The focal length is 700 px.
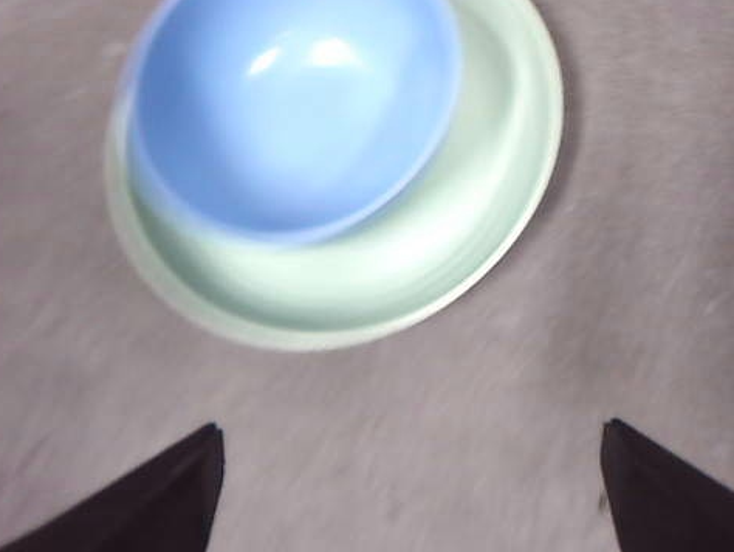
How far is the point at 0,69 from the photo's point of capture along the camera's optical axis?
388 millimetres

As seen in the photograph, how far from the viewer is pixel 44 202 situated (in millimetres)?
359

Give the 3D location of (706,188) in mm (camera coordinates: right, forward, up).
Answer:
(146, 293, 38)

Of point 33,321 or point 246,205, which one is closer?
point 246,205

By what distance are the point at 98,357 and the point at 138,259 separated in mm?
49

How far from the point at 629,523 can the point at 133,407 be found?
25.8cm

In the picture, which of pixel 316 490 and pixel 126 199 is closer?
pixel 316 490

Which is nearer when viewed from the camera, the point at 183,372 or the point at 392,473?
the point at 392,473

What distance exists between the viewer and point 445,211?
0.31 metres

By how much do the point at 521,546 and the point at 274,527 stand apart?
0.10 m

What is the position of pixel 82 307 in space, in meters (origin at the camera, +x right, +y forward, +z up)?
(-0.133, 0.339, -0.015)

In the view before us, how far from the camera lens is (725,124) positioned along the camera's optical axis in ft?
0.98

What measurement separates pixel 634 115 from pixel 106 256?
25.6 cm

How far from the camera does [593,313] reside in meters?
0.29

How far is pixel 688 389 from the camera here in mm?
271

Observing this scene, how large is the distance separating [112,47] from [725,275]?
0.32m

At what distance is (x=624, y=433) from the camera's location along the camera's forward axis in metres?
0.11

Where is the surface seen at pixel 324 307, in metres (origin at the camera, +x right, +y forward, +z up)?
(-0.019, 0.308, -0.014)

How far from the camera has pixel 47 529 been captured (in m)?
0.09

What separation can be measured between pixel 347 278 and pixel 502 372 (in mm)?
80

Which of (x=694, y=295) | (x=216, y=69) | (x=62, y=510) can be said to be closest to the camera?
(x=694, y=295)

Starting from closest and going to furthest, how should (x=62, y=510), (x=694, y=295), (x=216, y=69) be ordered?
(x=694, y=295), (x=62, y=510), (x=216, y=69)

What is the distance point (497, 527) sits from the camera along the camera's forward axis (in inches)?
10.72
